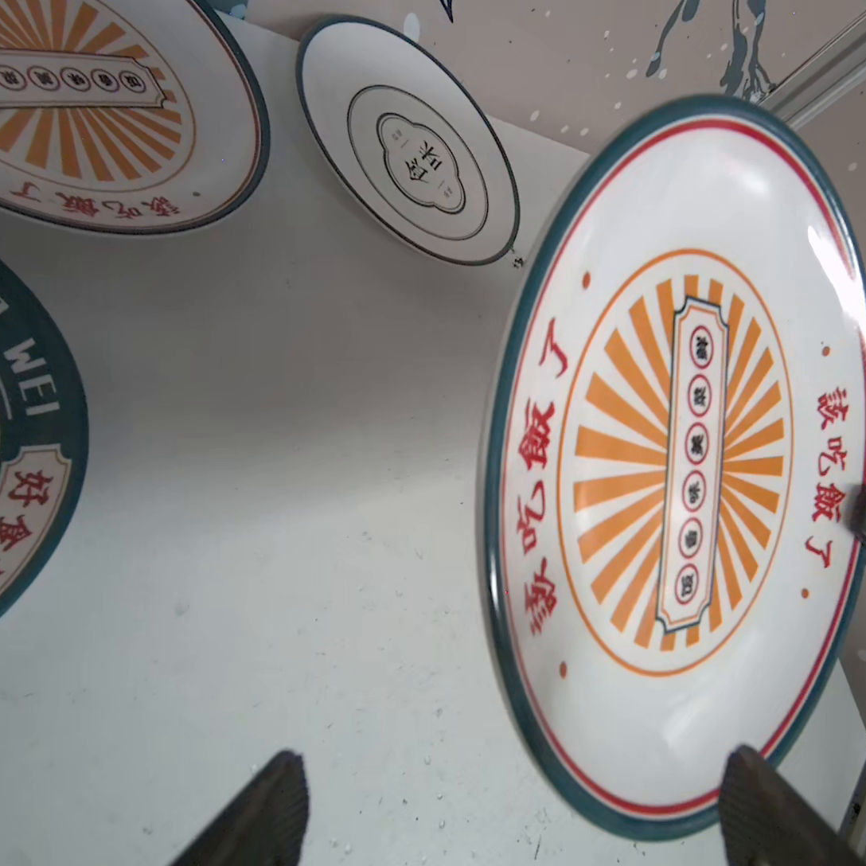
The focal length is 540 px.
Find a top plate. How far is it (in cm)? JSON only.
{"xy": [682, 439], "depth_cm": 15.5}
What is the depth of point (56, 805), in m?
0.184
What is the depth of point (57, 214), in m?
0.223
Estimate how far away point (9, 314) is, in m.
0.202
